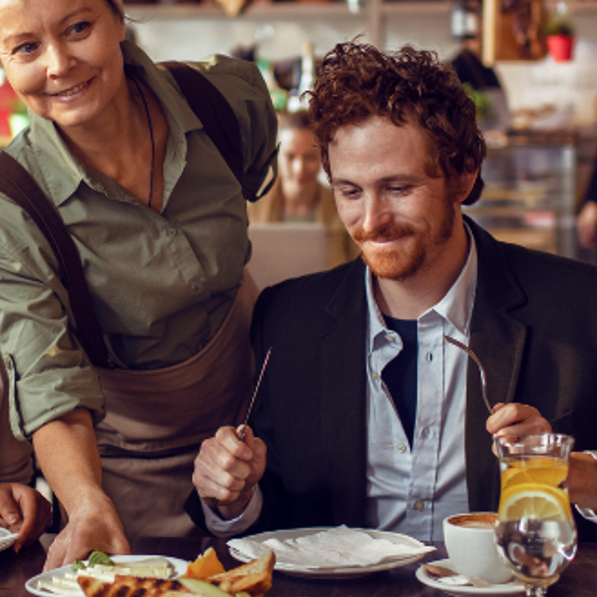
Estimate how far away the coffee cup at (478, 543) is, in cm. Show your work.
Opposite edges: (468, 512), (486, 583)
Actual size ≈ 8.7 cm
Size in pixels = √((486 - 468)² + (583 - 512)²) = 73 px
Focal length ≈ 1340 px
Depth = focal length × actual size / size in pixels = 1340 × 8.7 / 73 = 159.7 cm
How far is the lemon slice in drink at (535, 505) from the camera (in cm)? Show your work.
Opposite edges: (501, 502), (571, 504)
Actual size ≈ 7.7 cm
Size in pixels = √((571 - 501)² + (504 - 502)²) = 70 px
Depth = focal length × actual size / size in pixels = 1340 × 7.7 / 70 = 147.4 cm
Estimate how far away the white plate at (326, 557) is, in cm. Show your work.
Opposite edges: (233, 556), (434, 547)
Actual size ≈ 24.8 cm
Size in pixels = √((434 - 233)² + (556 - 547)²) = 201 px
Depth = focal length × actual size / size in pixels = 1340 × 24.8 / 201 = 165.3 cm
